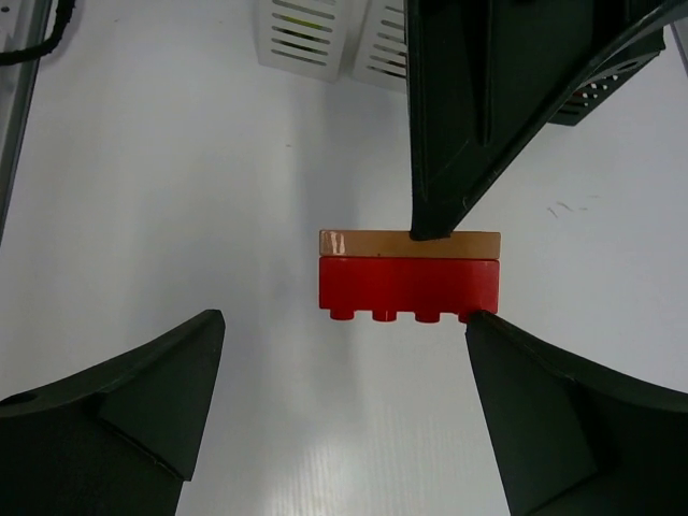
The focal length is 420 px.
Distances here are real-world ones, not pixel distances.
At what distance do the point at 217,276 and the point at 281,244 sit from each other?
56 mm

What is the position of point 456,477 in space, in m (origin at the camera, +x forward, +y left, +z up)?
(0.317, -0.079, -0.162)

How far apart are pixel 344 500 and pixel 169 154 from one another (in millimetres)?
302

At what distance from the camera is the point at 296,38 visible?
0.363m

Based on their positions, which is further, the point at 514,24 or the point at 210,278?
the point at 210,278

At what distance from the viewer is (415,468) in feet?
1.030

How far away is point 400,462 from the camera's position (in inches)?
12.31

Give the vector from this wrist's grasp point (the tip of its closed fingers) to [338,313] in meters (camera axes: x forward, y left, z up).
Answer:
(0.004, 0.002, 0.003)

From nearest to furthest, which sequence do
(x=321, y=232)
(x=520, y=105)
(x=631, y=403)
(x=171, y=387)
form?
(x=631, y=403)
(x=171, y=387)
(x=520, y=105)
(x=321, y=232)

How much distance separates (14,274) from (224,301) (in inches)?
5.79

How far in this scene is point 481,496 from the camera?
31.7 cm

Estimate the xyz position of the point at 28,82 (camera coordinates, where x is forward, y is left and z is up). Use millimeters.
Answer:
(345, 266, 149)

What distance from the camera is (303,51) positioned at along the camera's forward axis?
0.374m

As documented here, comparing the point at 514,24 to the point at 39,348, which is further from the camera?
the point at 39,348

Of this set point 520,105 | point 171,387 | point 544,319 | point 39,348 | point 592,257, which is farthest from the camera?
point 592,257

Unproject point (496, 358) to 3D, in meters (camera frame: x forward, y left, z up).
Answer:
(0.122, -0.042, -0.028)

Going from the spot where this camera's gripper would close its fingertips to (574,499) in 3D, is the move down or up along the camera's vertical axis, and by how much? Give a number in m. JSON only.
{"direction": "down", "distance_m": 0.024}

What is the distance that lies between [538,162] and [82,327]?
428mm

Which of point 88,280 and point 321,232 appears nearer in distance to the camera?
point 321,232

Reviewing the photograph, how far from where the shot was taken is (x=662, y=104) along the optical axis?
0.492 m

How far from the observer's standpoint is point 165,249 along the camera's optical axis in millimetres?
326

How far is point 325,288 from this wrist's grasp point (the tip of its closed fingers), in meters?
0.015

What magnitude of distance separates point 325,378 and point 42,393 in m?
0.249

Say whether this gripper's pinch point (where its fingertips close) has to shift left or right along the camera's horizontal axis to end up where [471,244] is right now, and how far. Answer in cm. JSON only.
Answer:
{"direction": "right", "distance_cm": 4.4}

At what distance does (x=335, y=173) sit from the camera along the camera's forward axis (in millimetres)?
376

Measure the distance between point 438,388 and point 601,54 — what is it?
0.267 meters

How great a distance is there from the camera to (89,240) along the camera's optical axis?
317mm
